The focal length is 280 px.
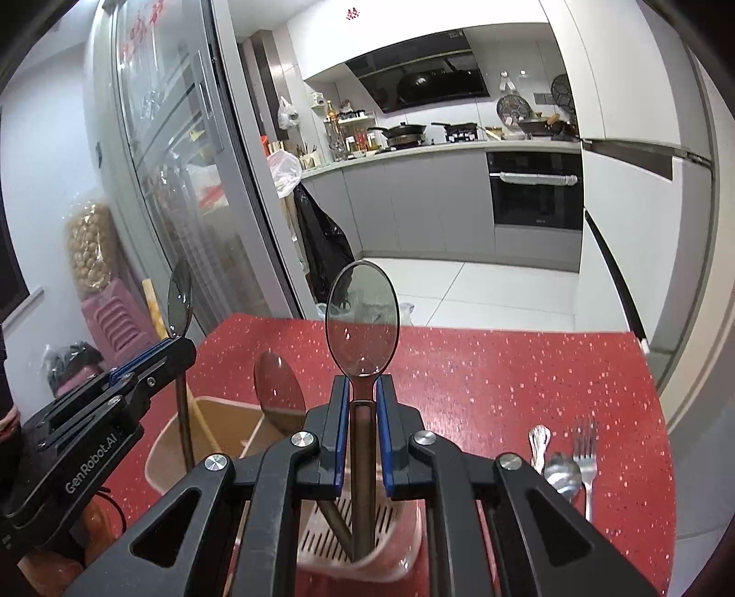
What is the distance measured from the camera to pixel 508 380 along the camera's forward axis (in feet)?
0.917

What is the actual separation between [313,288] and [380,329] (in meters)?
0.737

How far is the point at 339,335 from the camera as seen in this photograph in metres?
0.132

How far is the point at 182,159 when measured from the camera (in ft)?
1.621

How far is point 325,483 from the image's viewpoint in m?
0.064

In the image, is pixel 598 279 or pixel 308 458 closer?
pixel 308 458

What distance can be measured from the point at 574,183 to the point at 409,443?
5.468 feet

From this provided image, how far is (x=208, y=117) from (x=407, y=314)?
92.0 cm

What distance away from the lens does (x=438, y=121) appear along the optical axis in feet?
5.603

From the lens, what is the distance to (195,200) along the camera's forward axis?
1.944ft

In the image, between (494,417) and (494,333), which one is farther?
(494,333)

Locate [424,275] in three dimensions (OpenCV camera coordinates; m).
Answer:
(0.413, -0.245, 1.766)

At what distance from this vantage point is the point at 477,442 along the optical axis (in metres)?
0.228

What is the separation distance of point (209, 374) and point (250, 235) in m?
0.253

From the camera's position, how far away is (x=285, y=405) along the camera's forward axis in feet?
0.484

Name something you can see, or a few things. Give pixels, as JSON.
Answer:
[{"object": "pink holder", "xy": [395, 519]}]

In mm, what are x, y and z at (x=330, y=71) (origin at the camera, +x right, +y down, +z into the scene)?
(-230, -1861, 1566)

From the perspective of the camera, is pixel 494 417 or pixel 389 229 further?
pixel 389 229
